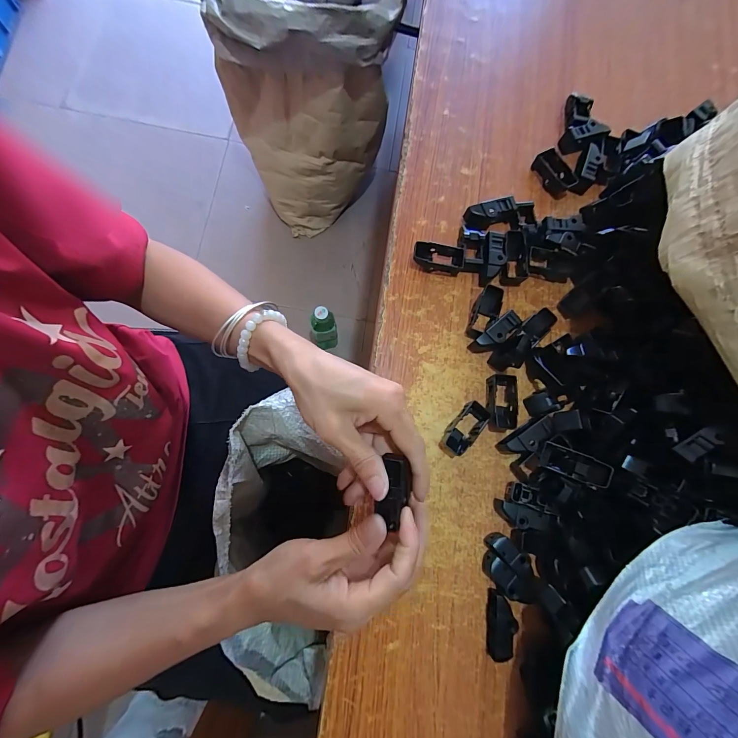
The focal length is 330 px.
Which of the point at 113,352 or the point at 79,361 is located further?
the point at 113,352

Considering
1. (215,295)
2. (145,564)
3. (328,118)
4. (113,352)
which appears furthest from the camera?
(328,118)

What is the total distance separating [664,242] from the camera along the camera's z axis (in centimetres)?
23.7

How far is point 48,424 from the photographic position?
0.716ft

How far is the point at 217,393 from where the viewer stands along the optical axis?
0.399 metres

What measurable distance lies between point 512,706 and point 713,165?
430 mm

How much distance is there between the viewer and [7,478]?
0.613ft

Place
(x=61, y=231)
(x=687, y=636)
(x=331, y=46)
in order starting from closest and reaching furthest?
1. (x=687, y=636)
2. (x=61, y=231)
3. (x=331, y=46)

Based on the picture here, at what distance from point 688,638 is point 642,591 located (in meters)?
0.035

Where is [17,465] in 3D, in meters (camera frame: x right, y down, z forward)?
(-0.204, 0.056, 0.194)

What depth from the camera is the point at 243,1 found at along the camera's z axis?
545 mm

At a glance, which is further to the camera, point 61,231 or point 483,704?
point 483,704

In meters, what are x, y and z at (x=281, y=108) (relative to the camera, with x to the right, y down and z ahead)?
(-0.192, -0.568, 0.727)

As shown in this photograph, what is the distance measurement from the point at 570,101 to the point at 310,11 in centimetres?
44.6

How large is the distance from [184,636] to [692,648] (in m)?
0.302

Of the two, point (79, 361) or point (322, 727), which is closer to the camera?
point (79, 361)

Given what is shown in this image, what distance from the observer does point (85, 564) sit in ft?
0.871

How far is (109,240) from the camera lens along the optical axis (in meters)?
0.243

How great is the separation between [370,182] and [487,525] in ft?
3.326

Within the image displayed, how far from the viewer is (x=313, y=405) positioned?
22.1cm

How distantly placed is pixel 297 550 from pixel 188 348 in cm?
30.4

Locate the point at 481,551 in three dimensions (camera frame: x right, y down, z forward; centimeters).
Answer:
(9.9, 16.0, 29.3)

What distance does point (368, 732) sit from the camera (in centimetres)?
25.8
